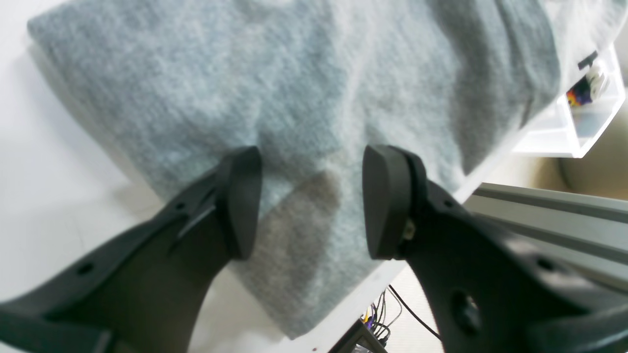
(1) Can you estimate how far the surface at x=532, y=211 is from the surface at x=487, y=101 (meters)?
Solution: 0.112 m.
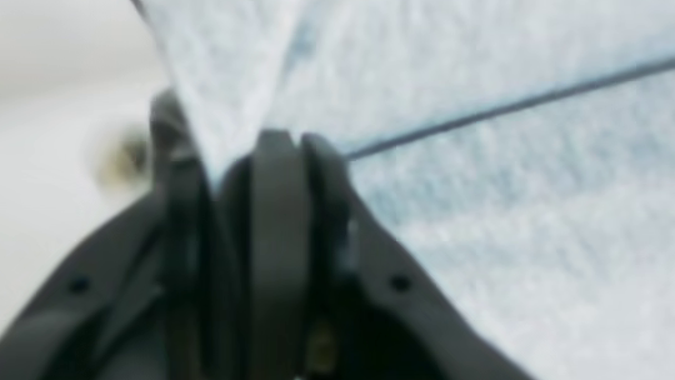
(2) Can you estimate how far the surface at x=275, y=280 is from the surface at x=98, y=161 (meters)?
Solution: 0.586 m.
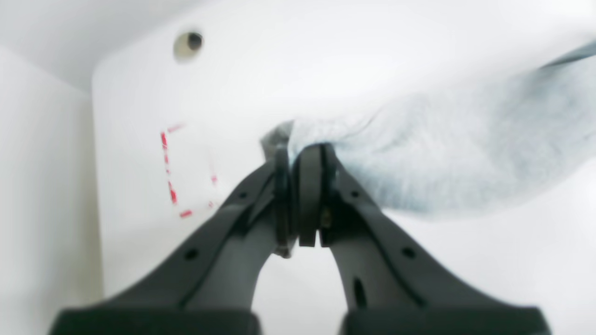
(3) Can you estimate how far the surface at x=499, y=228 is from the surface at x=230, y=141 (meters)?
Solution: 0.397 m.
